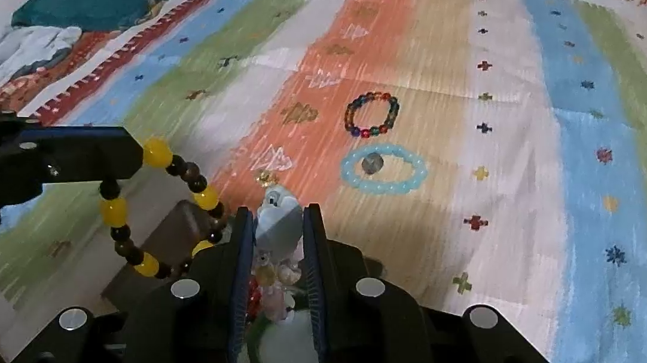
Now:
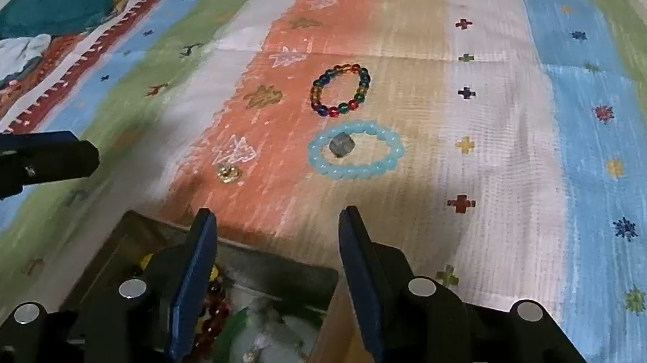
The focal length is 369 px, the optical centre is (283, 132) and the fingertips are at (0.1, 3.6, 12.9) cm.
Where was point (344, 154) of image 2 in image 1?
[373, 171]
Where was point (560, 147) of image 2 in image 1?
[563, 182]
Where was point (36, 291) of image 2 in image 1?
[64, 273]
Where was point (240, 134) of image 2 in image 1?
[277, 144]
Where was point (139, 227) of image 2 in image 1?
[181, 222]
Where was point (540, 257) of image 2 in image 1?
[542, 275]
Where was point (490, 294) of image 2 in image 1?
[496, 303]
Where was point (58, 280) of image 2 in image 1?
[86, 265]
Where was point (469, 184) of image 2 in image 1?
[482, 207]
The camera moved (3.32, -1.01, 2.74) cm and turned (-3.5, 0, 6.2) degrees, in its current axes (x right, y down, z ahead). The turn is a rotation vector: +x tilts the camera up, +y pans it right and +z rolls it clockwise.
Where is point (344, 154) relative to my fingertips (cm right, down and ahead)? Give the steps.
Match in image 1: (373, 171)
Lens distortion: too large to triangulate
Estimated depth ≈ 28.9 cm
Right of the camera = (x − centre x) × depth / focal length = (344 − 283) × 28.9 / 369 = 4.8 cm
Down from the camera = (y − centre y) × depth / focal length = (154 − 132) × 28.9 / 369 = 1.7 cm
Offset = (right, down, depth) − fingertips = (4.8, 1.7, 28.9) − (0.1, 3.6, 12.9) = (4.7, -1.9, 16.0) cm
Would the fingertips close on that exact spot? no
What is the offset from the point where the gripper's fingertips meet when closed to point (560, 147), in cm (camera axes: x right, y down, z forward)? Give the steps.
Match in image 1: (563, 182)
Lens distortion: too large to triangulate
Estimated depth ≈ 23.2 cm
Right of the camera ≈ 22.1 cm
Down from the camera ≈ 1.2 cm
Offset = (right, down, depth) − fingertips = (22.1, 1.2, 23.2) − (0.1, 3.6, 12.9) = (22.0, -2.4, 10.3) cm
Would the fingertips close on that exact spot? no
